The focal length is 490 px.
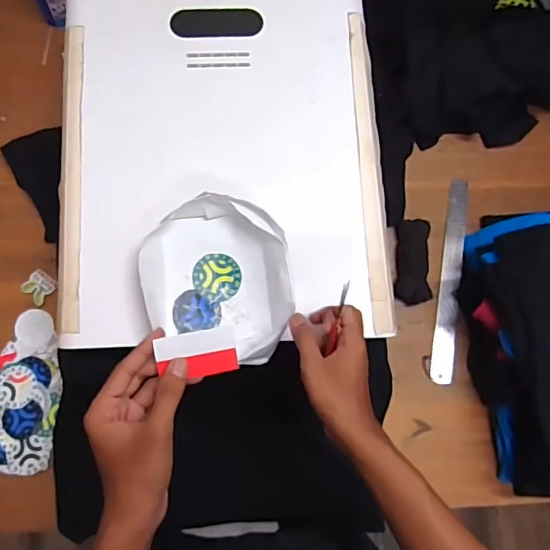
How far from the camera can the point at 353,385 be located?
1.583 feet

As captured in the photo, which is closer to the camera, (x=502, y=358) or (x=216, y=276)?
(x=216, y=276)

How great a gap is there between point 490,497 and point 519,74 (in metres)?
0.627

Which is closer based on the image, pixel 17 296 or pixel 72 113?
pixel 72 113

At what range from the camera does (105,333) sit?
21.88 inches

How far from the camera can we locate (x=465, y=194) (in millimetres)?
828

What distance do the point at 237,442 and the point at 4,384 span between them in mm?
344

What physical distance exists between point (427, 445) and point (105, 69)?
68.7cm

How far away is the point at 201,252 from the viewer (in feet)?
1.914

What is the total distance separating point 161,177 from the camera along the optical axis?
0.605m

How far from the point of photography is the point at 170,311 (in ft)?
1.847

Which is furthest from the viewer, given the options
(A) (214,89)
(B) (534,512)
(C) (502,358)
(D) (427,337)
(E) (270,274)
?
(B) (534,512)

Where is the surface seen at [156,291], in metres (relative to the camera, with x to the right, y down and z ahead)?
(-0.140, 0.020, 0.564)

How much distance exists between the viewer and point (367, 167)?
24.99 inches

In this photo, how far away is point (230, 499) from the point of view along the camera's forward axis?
712mm

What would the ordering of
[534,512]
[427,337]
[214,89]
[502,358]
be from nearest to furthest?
[214,89], [502,358], [427,337], [534,512]

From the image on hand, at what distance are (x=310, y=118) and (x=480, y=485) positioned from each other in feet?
1.870

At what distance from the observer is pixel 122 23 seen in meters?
0.626

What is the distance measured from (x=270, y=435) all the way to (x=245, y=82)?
491mm

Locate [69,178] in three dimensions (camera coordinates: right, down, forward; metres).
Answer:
(-0.254, -0.119, 0.581)

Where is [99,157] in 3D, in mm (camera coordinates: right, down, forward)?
(-219, -146, 590)

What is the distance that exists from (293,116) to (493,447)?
0.549 metres

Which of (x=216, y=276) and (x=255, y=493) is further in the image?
(x=255, y=493)
